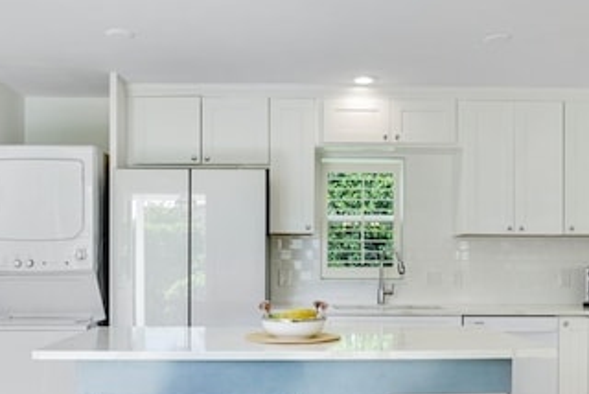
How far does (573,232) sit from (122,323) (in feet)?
10.0

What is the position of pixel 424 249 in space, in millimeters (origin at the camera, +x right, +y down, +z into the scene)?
(957, 397, 4509)

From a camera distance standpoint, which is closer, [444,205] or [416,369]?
[416,369]

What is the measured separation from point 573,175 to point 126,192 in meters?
2.98

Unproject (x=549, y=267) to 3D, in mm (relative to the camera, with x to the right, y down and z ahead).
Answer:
(1872, 529, 4469)

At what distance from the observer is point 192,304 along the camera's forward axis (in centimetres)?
368

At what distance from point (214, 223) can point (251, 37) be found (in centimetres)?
111

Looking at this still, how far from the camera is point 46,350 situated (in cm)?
196

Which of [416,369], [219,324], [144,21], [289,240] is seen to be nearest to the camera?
[416,369]

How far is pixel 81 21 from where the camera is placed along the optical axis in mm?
3120

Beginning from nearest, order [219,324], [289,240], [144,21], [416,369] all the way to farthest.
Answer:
[416,369], [144,21], [219,324], [289,240]

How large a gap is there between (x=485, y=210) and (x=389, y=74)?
1147 millimetres

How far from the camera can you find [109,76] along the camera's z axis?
13.1 ft

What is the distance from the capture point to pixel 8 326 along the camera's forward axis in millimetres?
3435

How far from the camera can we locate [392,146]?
14.0ft

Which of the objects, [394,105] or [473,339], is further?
[394,105]

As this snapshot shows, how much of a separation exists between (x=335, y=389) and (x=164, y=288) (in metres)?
1.88

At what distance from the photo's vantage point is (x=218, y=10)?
298 cm

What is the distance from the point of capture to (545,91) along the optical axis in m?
4.29

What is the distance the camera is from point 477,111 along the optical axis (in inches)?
169

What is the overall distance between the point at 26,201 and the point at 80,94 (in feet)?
3.78

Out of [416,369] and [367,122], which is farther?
[367,122]

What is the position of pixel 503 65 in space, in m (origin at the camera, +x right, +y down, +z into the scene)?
(1.26, -0.78, 3.81)
